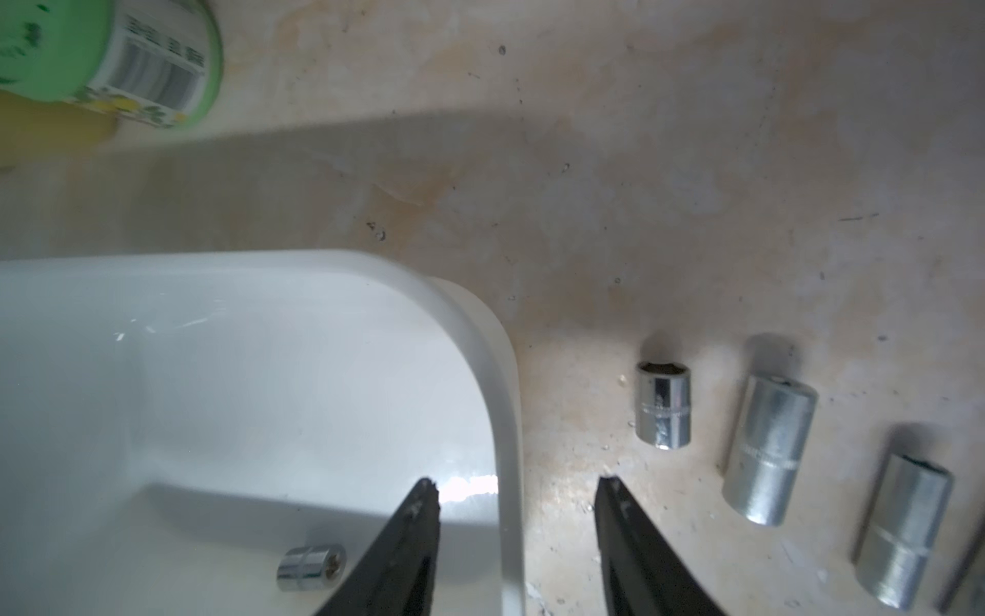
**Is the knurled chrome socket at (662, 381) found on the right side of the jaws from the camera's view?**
Yep

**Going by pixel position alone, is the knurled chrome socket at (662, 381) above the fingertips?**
Yep

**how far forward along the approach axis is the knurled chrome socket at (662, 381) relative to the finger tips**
35 mm

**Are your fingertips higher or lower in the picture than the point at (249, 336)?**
Lower

